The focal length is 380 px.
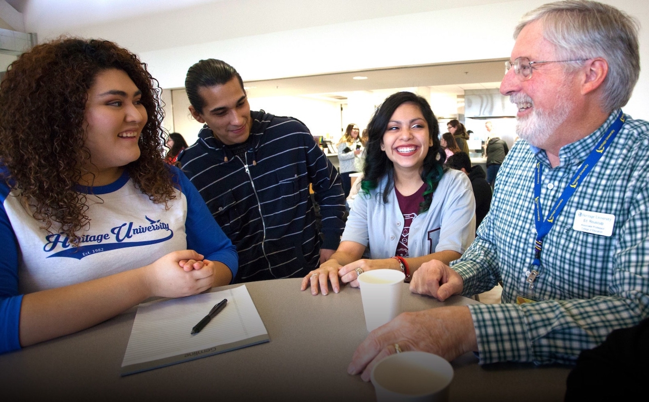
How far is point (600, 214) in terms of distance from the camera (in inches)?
42.8

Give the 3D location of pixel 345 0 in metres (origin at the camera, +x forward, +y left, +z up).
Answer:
(5.53, -0.30, 2.90)

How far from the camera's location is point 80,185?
123 cm

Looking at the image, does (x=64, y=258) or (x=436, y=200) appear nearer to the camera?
(x=64, y=258)

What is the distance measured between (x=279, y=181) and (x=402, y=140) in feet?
2.30

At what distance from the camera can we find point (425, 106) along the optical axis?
2047 millimetres

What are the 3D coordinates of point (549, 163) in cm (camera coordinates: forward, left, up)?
(133, -79, 13)

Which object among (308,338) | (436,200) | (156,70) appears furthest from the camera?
(156,70)

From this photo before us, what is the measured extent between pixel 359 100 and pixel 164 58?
3531 millimetres

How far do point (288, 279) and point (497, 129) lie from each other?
6.82 metres

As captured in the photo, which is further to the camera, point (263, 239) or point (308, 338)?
point (263, 239)

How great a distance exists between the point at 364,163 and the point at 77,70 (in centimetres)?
139

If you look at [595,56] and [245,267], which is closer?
[595,56]

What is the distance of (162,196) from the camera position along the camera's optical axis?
53.4 inches

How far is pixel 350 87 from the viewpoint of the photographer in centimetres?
620

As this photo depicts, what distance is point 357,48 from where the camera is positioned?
5.59 meters

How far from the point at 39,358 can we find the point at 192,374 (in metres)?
0.37

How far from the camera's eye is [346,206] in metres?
4.14

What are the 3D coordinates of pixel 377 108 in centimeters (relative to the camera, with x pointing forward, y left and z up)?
(210, -29, 50)

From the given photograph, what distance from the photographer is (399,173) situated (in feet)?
6.72

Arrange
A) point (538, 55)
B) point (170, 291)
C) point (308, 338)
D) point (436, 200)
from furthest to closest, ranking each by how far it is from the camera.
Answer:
1. point (436, 200)
2. point (538, 55)
3. point (170, 291)
4. point (308, 338)

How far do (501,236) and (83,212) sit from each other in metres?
1.42

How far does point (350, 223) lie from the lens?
79.3 inches
